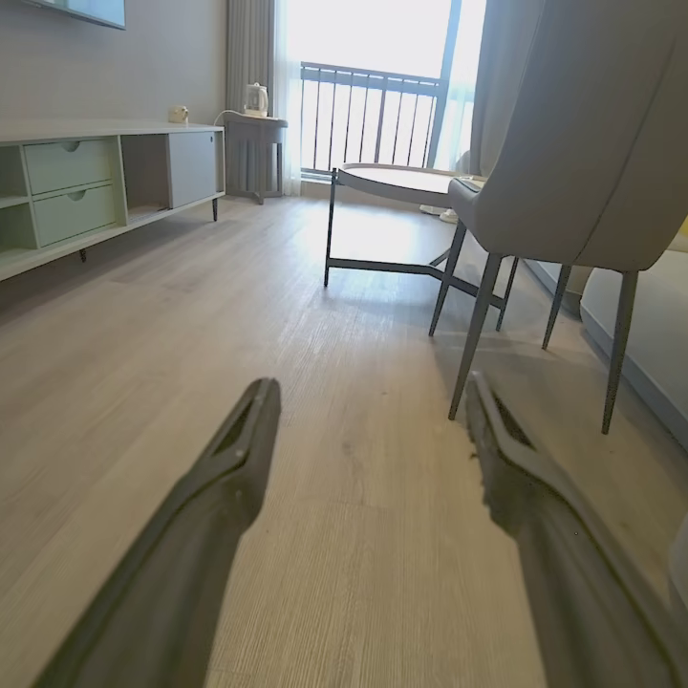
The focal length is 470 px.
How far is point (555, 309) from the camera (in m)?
1.535
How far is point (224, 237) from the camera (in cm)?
247.4
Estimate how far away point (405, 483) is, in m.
0.934
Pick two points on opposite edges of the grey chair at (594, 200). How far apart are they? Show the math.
True span ~ 40.2 cm
Edge pixels: (498, 160), (675, 234)
Span in pixels = sqrt((675 - 498)**2 + (234 - 160)**2) = 192 px
